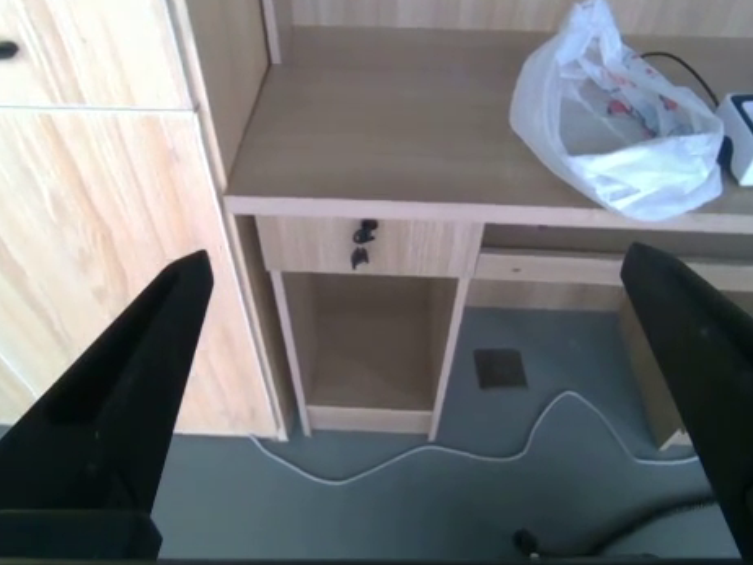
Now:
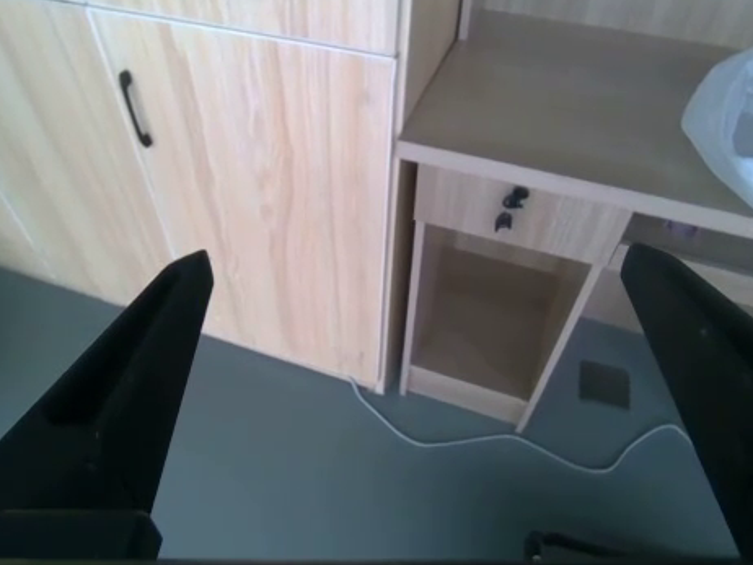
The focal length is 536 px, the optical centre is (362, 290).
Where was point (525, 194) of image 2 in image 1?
[374, 225]
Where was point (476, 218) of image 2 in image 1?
[331, 258]
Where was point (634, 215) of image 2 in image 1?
[486, 226]
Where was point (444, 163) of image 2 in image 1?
[281, 211]
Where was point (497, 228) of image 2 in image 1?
[355, 264]
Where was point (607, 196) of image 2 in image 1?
[455, 213]
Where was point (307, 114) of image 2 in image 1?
[112, 186]
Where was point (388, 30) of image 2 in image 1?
[177, 82]
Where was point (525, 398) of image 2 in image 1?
[429, 408]
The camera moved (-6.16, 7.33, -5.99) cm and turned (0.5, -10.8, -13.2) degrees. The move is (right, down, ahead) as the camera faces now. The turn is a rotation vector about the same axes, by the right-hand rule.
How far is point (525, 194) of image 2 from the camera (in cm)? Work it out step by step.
Match in image 1: (374, 225)
Lens distortion: small
Without the rotation = (374, 225) rotated by (-0.5, 10.8, 13.2) degrees = (490, 245)
Shift in y = 245 - 194 = 51 px
Pixels from centre = 245 - 290 = -45 px
Depth = (focal length * move down - pixels from centre * move ahead) / shift = (536 * 7.33 - (-45) * (-5.99)) / 51 = (3928.88 - 269.55) / 51 = 3659.33 / 51 = 71.8 cm
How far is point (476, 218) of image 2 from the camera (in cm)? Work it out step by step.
Match in image 1: (331, 258)
Lens distortion: small
Without the rotation = (331, 258) rotated by (-0.5, 10.8, 13.2) degrees = (439, 268)
Shift in y = 268 - 218 = 50 px
Pixels from centre = 268 - 290 = -22 px
Depth = (focal length * move down - pixels from centre * move ahead) / shift = (536 * 7.33 - (-22) * (-5.99)) / 50 = (3928.88 - 131.78) / 50 = 3797.1 / 50 = 75.9 cm
